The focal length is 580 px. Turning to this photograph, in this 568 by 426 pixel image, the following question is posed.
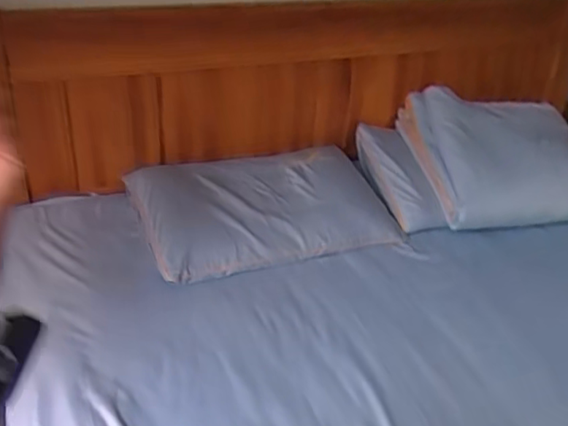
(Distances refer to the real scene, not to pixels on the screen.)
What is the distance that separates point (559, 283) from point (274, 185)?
0.715 metres

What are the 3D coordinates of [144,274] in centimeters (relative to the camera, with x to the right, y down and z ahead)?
(-30.4, 13.4, 126.0)

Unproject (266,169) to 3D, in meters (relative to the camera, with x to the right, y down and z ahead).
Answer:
(-0.044, -0.110, 1.479)

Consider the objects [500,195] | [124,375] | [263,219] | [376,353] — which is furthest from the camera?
[500,195]

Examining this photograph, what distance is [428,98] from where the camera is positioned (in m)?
1.556

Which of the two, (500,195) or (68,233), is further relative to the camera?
(500,195)

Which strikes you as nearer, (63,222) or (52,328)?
(52,328)

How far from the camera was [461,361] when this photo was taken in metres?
1.283

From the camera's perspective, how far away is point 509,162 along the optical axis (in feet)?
5.230

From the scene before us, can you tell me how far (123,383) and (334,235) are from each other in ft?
2.066

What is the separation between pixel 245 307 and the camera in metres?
1.248

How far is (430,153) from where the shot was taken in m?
1.576

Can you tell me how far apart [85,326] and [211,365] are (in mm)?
268

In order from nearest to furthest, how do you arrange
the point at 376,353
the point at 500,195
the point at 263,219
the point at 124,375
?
the point at 124,375 < the point at 376,353 < the point at 263,219 < the point at 500,195

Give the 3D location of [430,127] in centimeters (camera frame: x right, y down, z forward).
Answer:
(38.4, -22.6, 155.4)

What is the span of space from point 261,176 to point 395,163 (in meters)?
0.385

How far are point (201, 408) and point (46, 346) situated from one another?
0.323m

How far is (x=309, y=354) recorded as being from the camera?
1.183 m

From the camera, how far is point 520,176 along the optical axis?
62.48 inches

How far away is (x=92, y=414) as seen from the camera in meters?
1.001

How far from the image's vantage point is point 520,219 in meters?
1.572

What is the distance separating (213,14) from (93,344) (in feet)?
2.540

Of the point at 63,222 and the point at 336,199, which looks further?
the point at 336,199
